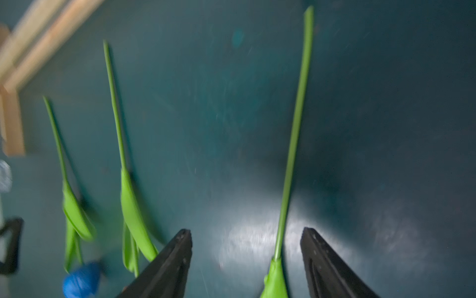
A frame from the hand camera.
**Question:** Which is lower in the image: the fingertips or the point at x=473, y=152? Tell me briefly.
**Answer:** In the image, the fingertips appear lower than the point at x=473, y=152.

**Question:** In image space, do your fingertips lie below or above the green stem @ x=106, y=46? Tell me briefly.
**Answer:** In the frame, the fingertips are below the green stem @ x=106, y=46.

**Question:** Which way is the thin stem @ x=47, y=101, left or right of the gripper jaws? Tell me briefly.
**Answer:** Pretty sure it's left.

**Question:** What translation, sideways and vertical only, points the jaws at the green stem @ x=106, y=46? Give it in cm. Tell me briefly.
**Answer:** Just 19.3 centimetres to the left and 9.9 centimetres up.

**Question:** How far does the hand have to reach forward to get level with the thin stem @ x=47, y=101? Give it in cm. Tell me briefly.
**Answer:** Around 24.8 centimetres forward.

